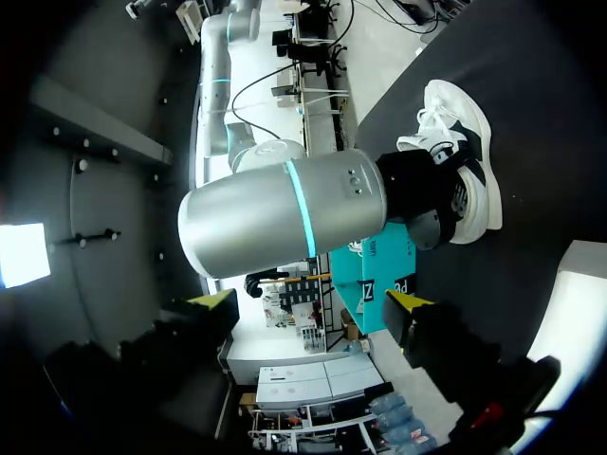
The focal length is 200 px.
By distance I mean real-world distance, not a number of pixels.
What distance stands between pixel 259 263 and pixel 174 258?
3613mm

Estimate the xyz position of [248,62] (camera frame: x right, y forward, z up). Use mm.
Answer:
(-1202, 2943, 3265)

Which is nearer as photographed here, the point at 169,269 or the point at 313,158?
the point at 313,158

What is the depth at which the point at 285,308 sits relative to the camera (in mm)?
3039

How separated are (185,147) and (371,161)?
3.56 meters

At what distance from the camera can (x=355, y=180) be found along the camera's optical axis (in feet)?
0.53

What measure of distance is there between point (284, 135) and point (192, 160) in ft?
5.30

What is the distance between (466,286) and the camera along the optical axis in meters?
0.28

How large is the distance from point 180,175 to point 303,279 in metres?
2.62

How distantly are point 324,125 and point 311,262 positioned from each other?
2.38 m

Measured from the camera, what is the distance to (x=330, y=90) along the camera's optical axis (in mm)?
2562

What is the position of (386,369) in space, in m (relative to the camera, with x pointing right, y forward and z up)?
(1.093, 2.076, -2.045)

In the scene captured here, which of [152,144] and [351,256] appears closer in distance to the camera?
[351,256]

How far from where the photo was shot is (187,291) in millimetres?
2984

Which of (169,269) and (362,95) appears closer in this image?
(362,95)

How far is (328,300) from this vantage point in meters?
3.41

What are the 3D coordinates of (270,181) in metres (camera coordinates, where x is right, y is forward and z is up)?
(-0.030, 0.158, 0.034)

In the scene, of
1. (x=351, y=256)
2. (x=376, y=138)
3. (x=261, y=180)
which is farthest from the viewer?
(x=351, y=256)

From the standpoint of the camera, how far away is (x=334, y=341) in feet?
10.30

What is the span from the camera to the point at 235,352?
9.870 feet

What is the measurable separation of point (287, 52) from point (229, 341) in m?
5.14

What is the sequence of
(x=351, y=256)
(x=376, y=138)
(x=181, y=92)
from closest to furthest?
(x=376, y=138), (x=351, y=256), (x=181, y=92)

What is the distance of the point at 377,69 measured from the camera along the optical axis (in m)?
1.57
